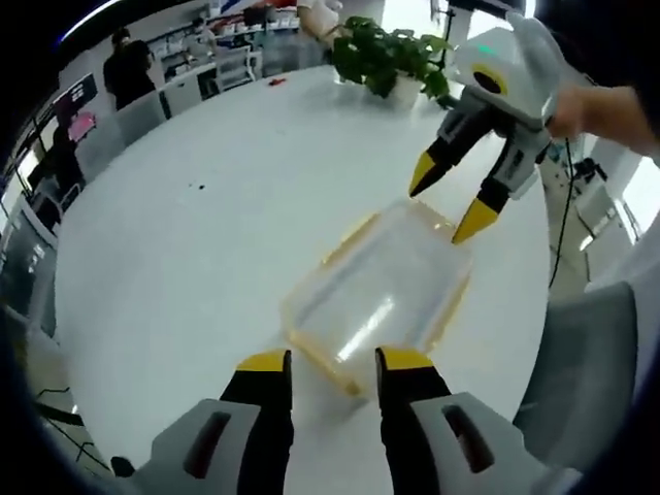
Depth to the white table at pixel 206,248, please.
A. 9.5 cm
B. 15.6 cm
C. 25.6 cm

C. 25.6 cm

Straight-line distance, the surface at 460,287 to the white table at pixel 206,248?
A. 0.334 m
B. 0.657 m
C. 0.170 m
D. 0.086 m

A. 0.334 m

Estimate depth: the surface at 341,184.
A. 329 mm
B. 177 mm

A. 329 mm

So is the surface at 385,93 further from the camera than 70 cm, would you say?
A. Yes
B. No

B. No

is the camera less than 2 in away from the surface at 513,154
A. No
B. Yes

A. No

